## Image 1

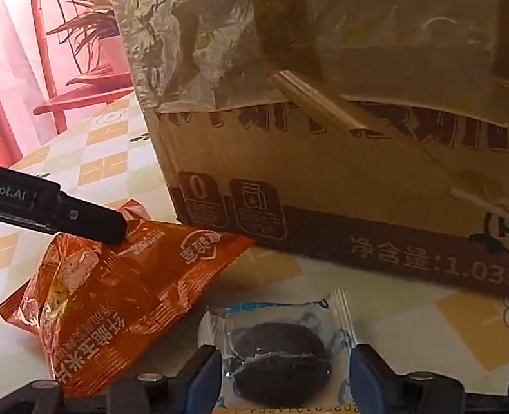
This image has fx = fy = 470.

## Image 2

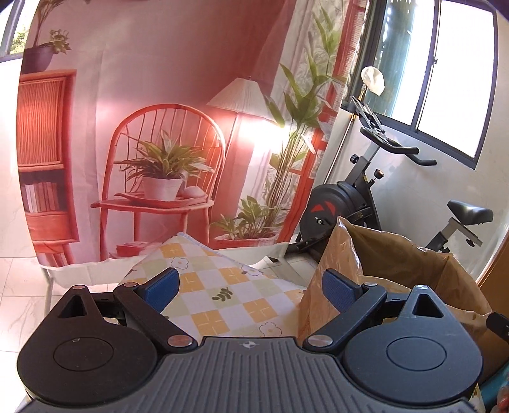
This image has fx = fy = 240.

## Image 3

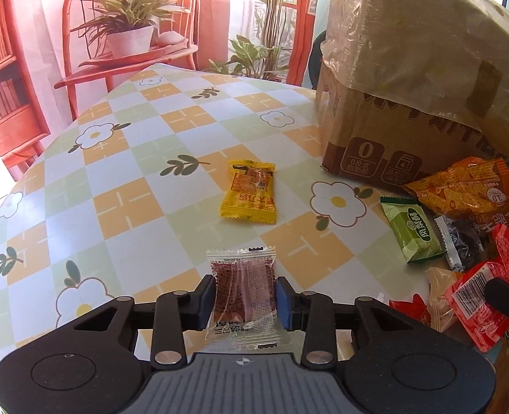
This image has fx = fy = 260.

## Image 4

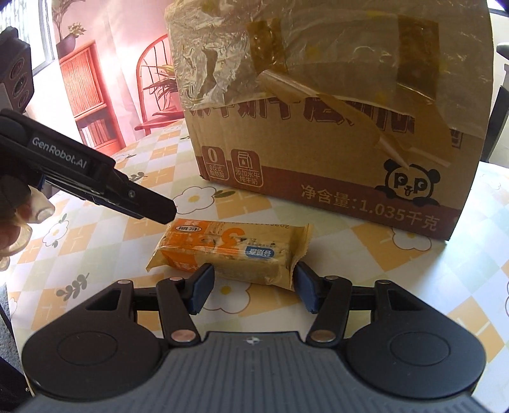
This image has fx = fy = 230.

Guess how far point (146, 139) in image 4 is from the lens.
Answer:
527 mm
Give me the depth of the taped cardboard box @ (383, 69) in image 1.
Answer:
197 mm
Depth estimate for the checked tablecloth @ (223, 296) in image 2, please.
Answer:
468 mm
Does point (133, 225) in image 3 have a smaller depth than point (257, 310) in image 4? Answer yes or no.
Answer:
no
